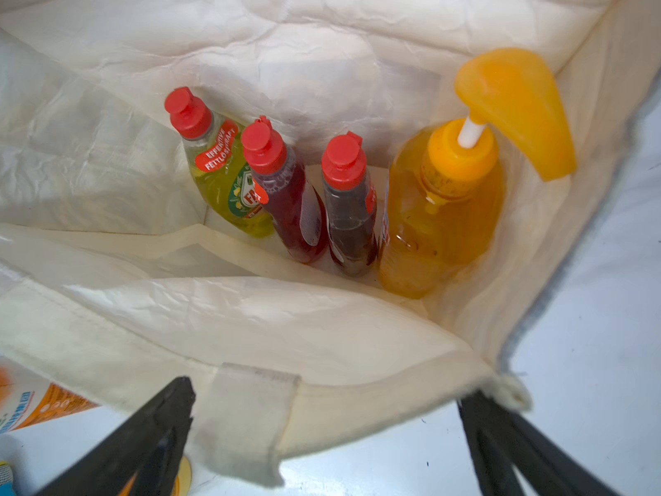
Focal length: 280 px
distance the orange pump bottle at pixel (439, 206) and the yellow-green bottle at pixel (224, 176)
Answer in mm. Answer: 189
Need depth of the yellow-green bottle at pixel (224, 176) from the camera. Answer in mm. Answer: 254
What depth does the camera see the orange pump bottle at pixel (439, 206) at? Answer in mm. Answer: 168
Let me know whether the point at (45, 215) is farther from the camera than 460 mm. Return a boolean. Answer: false
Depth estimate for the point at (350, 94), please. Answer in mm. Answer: 204
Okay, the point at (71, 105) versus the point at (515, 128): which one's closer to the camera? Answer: point at (515, 128)
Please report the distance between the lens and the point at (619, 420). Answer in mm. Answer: 292
